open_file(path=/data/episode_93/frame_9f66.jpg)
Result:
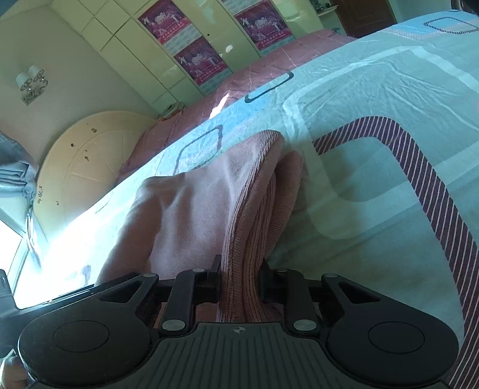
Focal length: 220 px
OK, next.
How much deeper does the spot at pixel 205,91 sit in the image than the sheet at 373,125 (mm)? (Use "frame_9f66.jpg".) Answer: 2039
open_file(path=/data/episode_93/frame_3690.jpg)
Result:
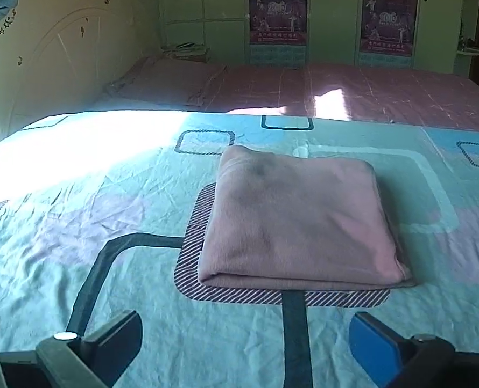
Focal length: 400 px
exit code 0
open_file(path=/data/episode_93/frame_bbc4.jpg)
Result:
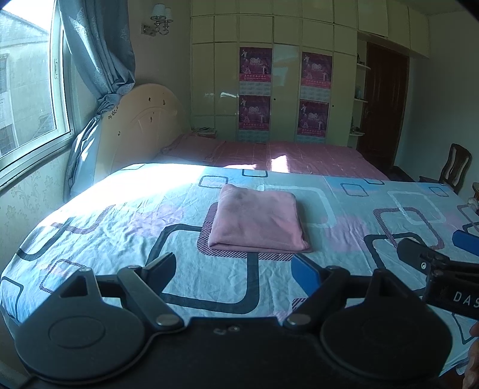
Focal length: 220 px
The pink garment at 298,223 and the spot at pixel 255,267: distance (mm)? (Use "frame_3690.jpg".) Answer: 100
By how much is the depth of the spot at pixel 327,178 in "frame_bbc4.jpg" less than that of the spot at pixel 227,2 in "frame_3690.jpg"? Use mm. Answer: 1604
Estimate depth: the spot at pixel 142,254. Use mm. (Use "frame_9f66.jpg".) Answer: 193
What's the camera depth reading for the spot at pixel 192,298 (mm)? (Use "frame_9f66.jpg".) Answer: 73
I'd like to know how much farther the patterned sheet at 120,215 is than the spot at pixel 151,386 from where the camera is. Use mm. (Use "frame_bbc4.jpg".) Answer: 579
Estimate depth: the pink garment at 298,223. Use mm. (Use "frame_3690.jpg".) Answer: 512
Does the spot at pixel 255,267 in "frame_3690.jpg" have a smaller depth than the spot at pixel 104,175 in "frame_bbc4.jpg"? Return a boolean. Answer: true
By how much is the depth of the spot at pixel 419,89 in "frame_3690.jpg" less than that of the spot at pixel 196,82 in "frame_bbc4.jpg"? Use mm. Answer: 692
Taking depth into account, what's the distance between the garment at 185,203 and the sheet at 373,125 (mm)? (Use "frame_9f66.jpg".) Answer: 201
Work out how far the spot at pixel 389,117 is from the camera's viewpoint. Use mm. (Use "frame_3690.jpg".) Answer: 1480
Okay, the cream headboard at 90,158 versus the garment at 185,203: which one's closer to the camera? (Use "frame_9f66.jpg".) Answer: garment
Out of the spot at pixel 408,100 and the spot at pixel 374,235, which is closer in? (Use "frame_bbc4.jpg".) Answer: spot at pixel 374,235
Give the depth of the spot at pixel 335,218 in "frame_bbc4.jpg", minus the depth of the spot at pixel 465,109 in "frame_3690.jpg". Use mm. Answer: -915
